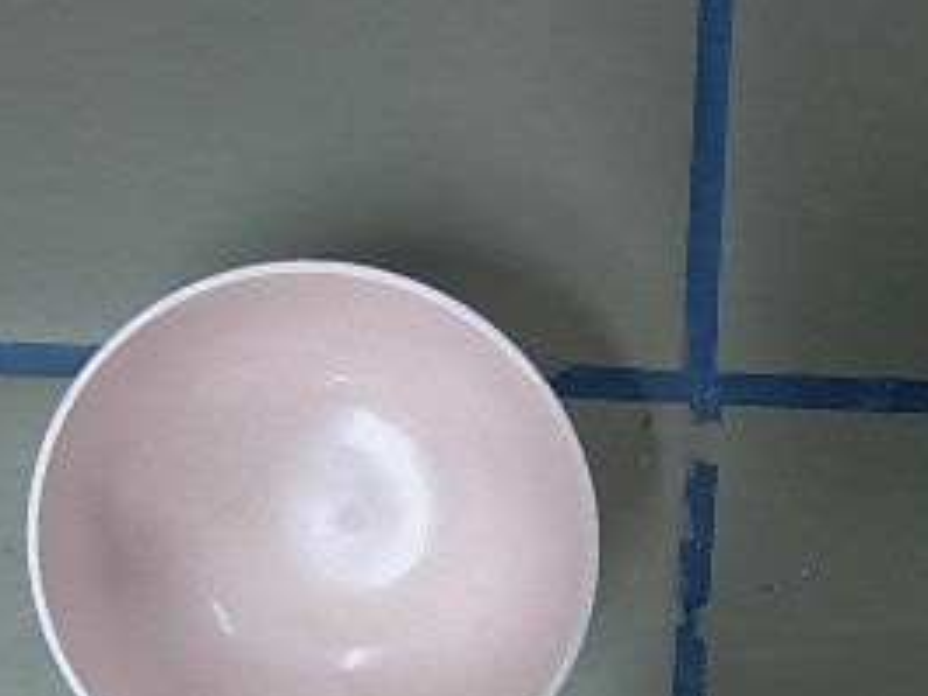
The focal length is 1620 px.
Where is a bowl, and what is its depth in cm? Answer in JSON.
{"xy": [316, 526], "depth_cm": 48.7}
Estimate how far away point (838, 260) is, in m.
0.48
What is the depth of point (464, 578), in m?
0.48
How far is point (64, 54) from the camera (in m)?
0.47
